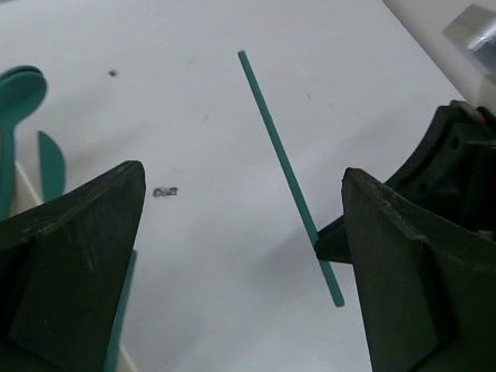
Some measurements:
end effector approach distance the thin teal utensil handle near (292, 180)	22.7 centimetres.
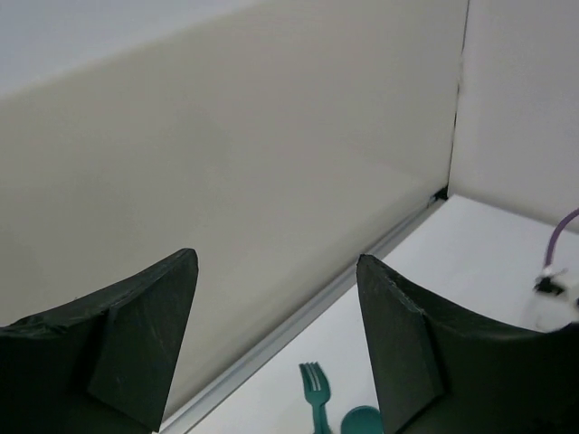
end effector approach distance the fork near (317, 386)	1.3 centimetres.
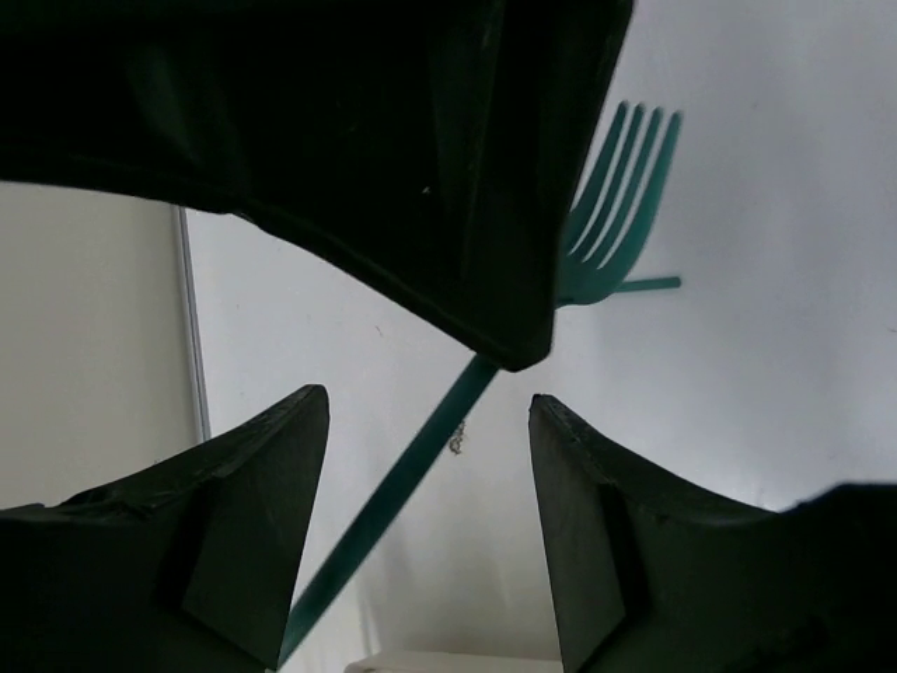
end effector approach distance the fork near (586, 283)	1.5 centimetres.
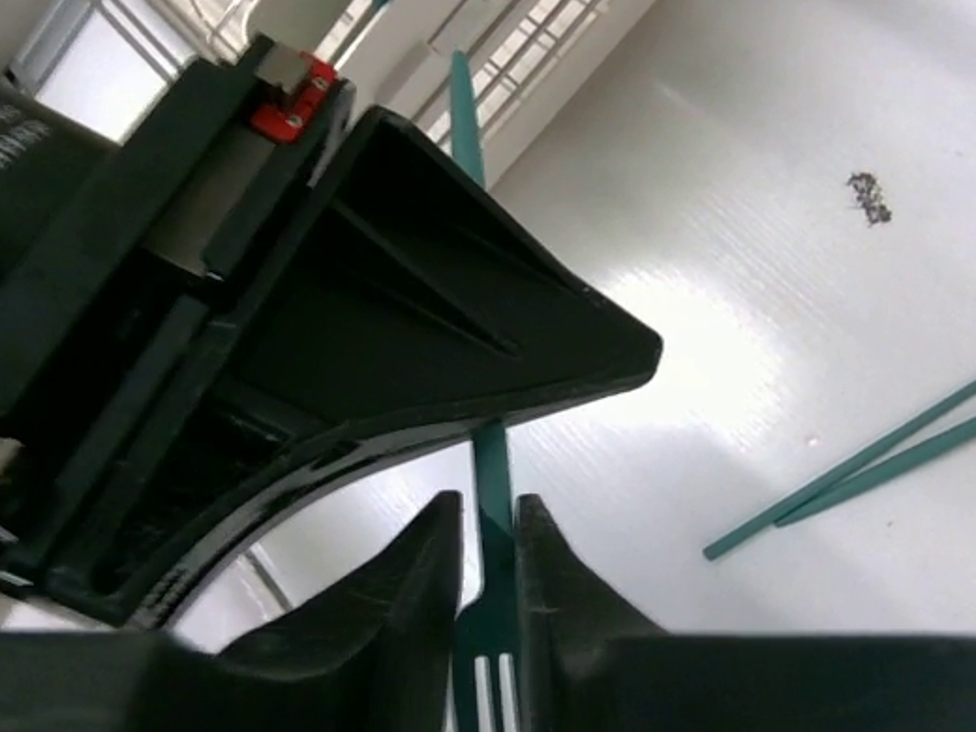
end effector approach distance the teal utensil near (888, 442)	13.1 centimetres.
